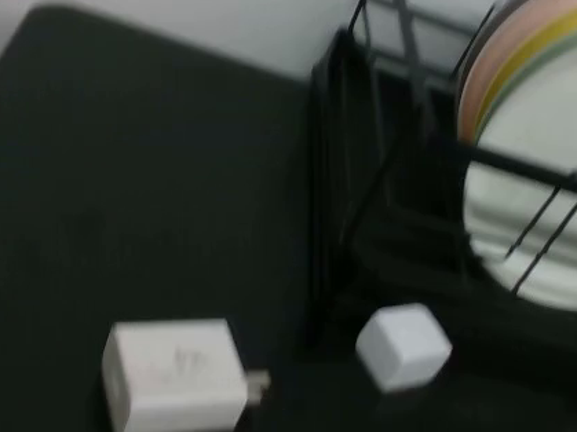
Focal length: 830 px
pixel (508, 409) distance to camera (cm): 46.0
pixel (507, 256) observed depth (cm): 51.2
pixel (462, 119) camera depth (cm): 54.8
